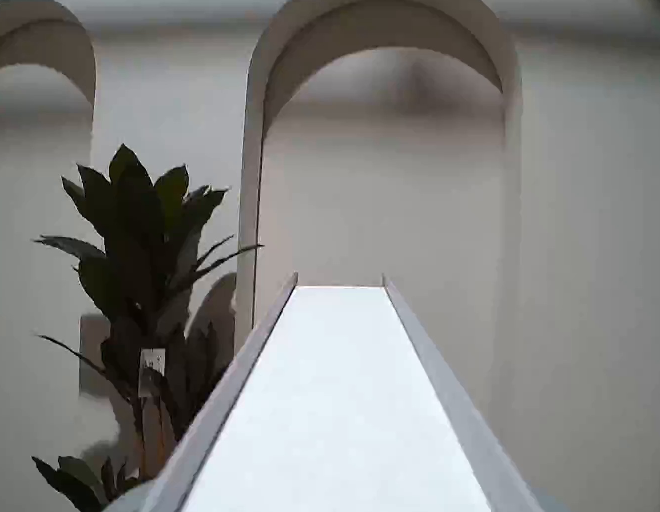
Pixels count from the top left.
The depth of the point at [58, 316] is 165 cm.
The depth of the point at [600, 436] is 126 cm.
The depth of the point at [268, 0] is 148 cm.
The depth of the point at [138, 277] is 116 cm.
The depth of the point at [214, 332] is 136 cm.
The depth of the point at [558, 331] is 131 cm.
